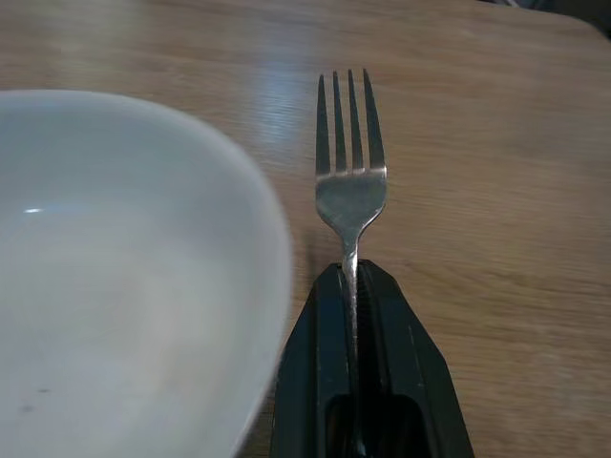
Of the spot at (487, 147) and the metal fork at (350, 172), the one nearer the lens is the metal fork at (350, 172).
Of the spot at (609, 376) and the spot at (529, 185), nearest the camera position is the spot at (609, 376).
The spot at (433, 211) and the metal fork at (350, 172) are 6.7 cm apart.
